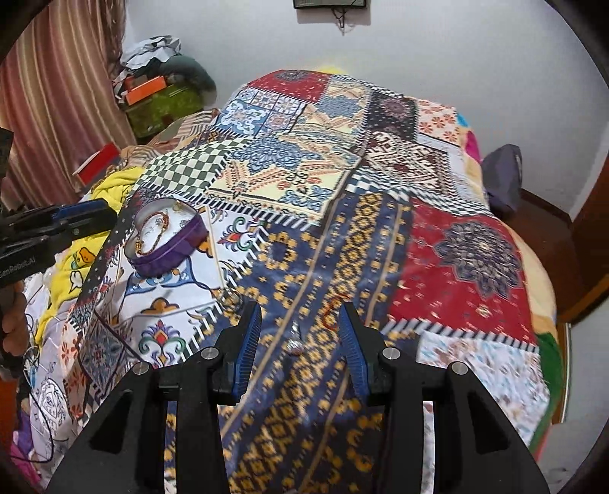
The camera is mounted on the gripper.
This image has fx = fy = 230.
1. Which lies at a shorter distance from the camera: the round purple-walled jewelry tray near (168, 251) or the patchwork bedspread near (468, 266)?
patchwork bedspread
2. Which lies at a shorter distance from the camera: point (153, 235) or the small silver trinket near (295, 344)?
small silver trinket near (295, 344)
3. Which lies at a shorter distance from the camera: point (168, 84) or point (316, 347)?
point (316, 347)
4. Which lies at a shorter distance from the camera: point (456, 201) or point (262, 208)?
point (262, 208)
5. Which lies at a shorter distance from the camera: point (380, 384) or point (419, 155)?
point (380, 384)
